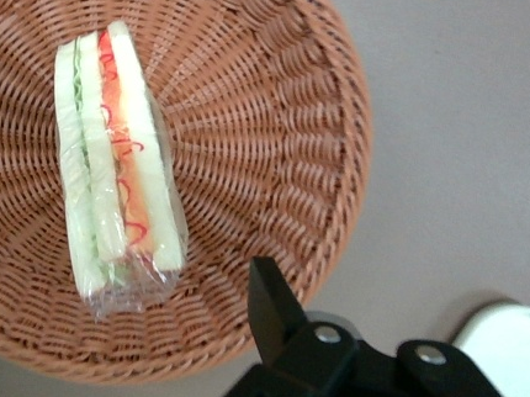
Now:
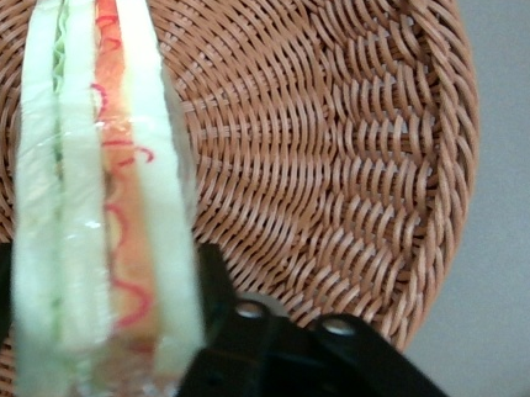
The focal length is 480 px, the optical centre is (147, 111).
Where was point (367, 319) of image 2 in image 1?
[309, 247]
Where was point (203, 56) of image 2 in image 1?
[178, 72]
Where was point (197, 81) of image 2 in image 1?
[175, 91]
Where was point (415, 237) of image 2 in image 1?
[336, 186]
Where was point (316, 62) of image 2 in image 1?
[262, 67]
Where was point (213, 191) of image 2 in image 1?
[196, 167]
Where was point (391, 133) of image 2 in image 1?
[316, 115]
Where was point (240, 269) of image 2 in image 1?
[223, 222]
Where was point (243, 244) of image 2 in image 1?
[223, 203]
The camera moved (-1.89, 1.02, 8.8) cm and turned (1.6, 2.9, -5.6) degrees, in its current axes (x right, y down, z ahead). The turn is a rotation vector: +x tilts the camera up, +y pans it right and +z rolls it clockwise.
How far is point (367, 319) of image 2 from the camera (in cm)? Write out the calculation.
In image 1: (309, 247)
Lens distortion: small
Corrected for the turn = (309, 247) rotated by (-1.6, -2.9, 5.6) degrees = (269, 273)
Disparity in x = 269 - 367 = -98 px
Pixels from centre = 269 - 147 = 122 px
Depth = (focal length * move right - pixels from centre * move ahead) / disparity = (480 * (-1.89) - 122 * 8.8) / (-98) = (-907.2 - 1073.6) / (-98) = -1980.8 / (-98) = 20.2 cm
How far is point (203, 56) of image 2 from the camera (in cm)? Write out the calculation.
In image 1: (178, 72)
Lens distortion: small
Corrected for the turn = (178, 72) rotated by (-1.6, -2.9, 5.6) degrees = (157, 88)
Disparity in x = 157 - 203 = -46 px
Pixels from centre = 157 - 147 = 10 px
Depth = (focal length * move right - pixels from centre * move ahead) / disparity = (480 * (-1.89) - 10 * 8.8) / (-46) = (-907.2 - 88) / (-46) = -995.2 / (-46) = 21.6 cm
